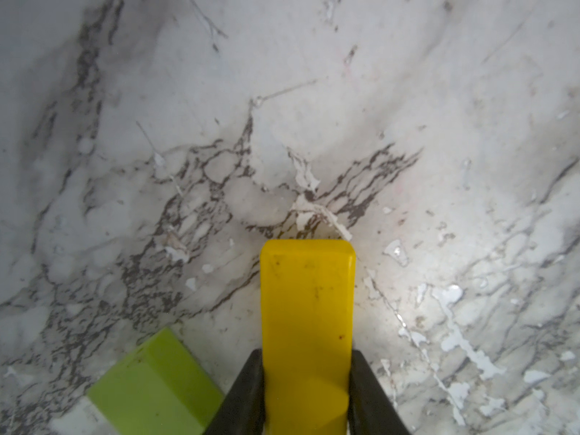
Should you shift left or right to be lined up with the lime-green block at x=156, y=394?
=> I'm going with left.
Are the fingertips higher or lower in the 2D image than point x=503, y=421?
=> The fingertips are higher in the 2D image.
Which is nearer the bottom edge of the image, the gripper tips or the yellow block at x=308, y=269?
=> The gripper tips are nearer the bottom of the image than the yellow block at x=308, y=269.
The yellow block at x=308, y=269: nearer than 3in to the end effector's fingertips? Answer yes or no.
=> Yes.
